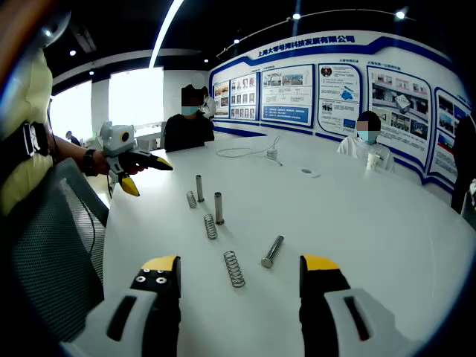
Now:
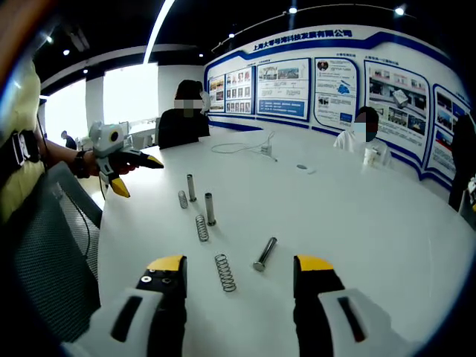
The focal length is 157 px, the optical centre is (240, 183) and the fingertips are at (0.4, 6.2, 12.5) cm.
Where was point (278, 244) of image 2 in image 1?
[284, 242]
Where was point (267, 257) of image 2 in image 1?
[274, 254]
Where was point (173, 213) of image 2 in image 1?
[182, 212]
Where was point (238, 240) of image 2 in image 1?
[246, 238]
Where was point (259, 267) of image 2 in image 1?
[267, 263]
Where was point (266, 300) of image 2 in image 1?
[273, 296]
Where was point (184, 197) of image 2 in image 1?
[192, 197]
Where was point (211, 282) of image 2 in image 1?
[219, 278]
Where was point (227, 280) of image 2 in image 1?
[236, 275]
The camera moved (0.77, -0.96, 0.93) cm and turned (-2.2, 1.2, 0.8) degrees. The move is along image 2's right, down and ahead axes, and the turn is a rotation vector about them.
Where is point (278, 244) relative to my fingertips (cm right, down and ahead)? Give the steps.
Match in image 1: (284, 242)
Lens distortion: too large to triangulate
Estimated depth ≈ 22.1 cm
Right of the camera ≈ 5.7 cm
Down from the camera ≈ 9.2 cm
From the fingertips = (right, down, depth) - fingertips = (5.7, 9.2, 22.1) - (0.4, 6.2, 12.5) = (5.3, 3.0, 9.6) cm
If I closed now, would that point be between the fingertips? no
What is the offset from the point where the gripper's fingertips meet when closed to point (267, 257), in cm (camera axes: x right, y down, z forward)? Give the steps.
Match in image 1: (274, 254)
Lens distortion: too large to triangulate
Estimated depth ≈ 19.2 cm
Right of the camera ≈ 3.6 cm
Down from the camera ≈ 9.9 cm
From the fingertips = (right, down, depth) - fingertips = (3.6, 9.9, 19.2) - (0.4, 6.2, 12.5) = (3.2, 3.7, 6.7) cm
If I closed now, would that point be between the fingertips? no
